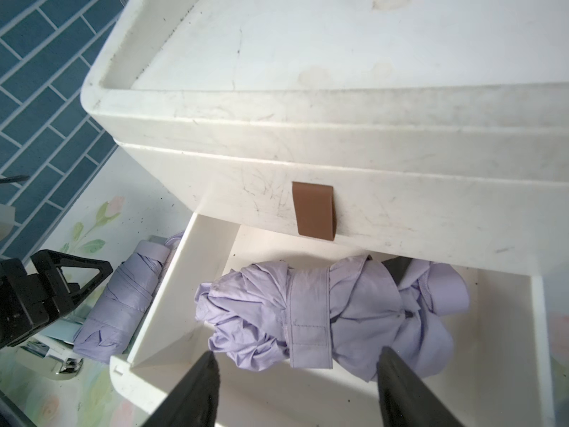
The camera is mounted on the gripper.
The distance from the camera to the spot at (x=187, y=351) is 22.4 cm.
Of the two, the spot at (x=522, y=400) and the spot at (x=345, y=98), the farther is the spot at (x=522, y=400).
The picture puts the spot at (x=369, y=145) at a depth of 8.6 cm.
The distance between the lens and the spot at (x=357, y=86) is 9.9 cm.
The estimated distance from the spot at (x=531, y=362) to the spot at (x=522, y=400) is 2.0 cm.
